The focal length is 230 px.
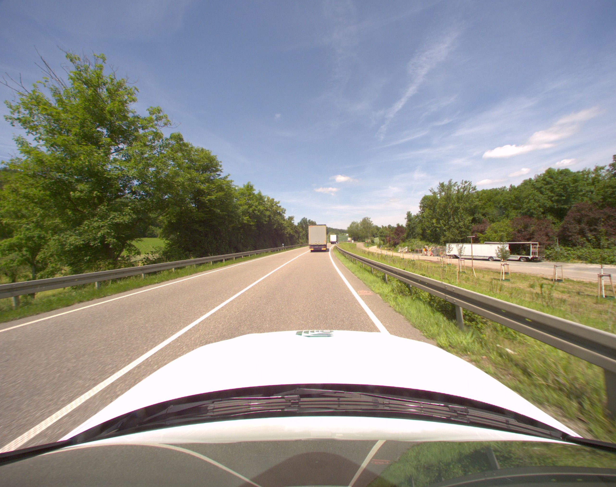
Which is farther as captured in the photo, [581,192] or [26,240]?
[581,192]

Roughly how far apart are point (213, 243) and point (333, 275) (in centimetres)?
1603

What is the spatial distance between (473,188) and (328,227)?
159 feet

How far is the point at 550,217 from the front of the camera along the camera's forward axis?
1723 inches

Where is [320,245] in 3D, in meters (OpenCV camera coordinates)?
(1.79, 0.24, 32.72)

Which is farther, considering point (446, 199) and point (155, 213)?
point (446, 199)

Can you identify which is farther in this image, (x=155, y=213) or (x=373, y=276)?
(x=155, y=213)

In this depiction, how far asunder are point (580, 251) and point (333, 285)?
2117 inches

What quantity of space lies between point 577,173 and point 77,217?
72.3 m

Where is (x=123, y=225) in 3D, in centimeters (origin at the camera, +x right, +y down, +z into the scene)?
(-1021, -97, 1303)

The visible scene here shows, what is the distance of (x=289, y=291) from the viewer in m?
7.36

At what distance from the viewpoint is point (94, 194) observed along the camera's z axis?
44.8ft

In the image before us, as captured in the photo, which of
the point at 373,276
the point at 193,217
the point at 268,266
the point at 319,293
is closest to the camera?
the point at 319,293

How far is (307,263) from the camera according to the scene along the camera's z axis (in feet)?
55.6

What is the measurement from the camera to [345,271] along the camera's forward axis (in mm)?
11893

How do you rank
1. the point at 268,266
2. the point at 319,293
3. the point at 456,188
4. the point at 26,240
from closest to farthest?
the point at 319,293, the point at 268,266, the point at 26,240, the point at 456,188

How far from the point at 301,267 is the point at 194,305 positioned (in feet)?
27.4

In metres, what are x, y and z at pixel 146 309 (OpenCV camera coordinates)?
(-3.88, 1.56, 5.66)

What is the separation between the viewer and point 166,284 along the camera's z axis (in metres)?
9.16

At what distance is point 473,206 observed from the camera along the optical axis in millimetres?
59277

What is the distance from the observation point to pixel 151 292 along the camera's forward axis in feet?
25.8

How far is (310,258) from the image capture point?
21.2 meters

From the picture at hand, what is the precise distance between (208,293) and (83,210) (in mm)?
15661
